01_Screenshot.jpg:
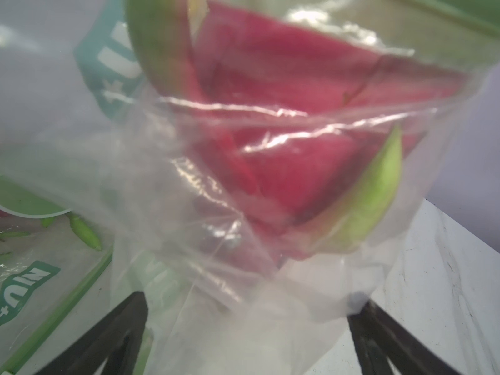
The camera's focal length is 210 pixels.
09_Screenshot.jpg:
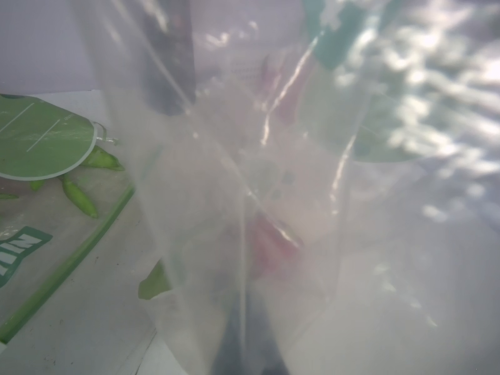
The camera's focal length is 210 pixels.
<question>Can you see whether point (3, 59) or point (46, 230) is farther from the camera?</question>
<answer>point (3, 59)</answer>
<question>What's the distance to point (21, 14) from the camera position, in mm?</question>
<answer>297</answer>
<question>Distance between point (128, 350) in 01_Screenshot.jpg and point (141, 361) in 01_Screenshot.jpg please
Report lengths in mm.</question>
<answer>188</answer>
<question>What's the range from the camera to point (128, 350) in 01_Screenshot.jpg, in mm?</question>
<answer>82</answer>
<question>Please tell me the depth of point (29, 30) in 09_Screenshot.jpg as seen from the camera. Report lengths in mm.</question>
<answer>313</answer>
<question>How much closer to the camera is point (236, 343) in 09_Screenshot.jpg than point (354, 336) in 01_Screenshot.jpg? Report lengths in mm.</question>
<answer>29</answer>
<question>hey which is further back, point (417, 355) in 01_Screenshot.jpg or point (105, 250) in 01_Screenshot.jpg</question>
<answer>point (105, 250) in 01_Screenshot.jpg</answer>
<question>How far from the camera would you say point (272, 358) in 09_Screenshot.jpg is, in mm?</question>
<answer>62</answer>
